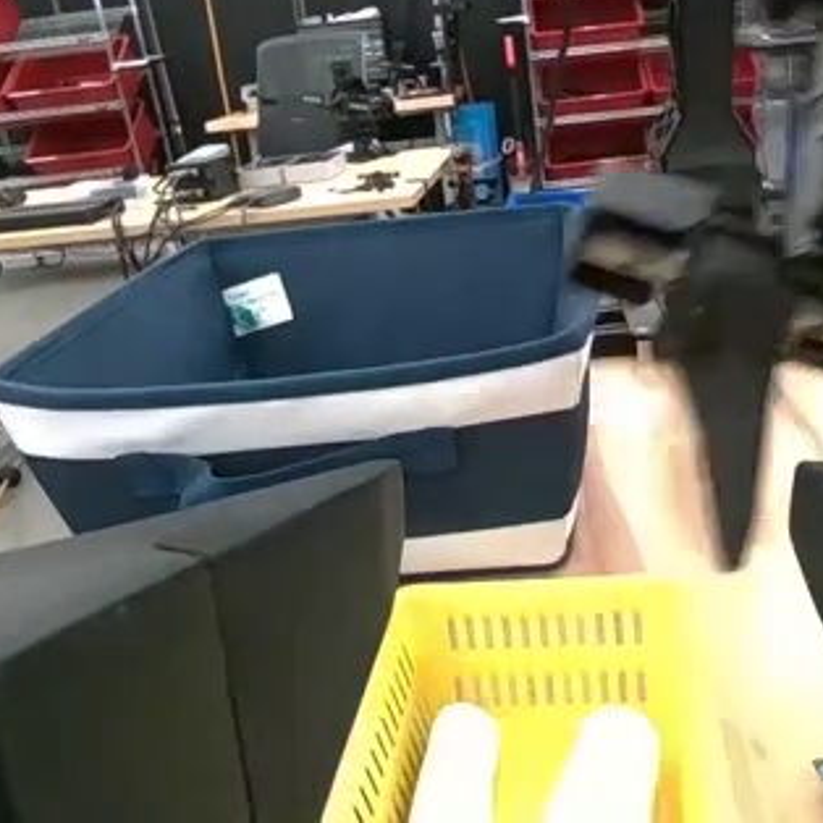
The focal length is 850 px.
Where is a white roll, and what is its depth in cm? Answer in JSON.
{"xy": [459, 761], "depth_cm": 28.2}
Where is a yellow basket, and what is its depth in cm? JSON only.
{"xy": [541, 651], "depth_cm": 32.4}
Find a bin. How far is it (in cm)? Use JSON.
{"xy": [169, 415], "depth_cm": 35.4}
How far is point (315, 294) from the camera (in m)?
0.63
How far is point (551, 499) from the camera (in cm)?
40.1
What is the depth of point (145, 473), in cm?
36.8
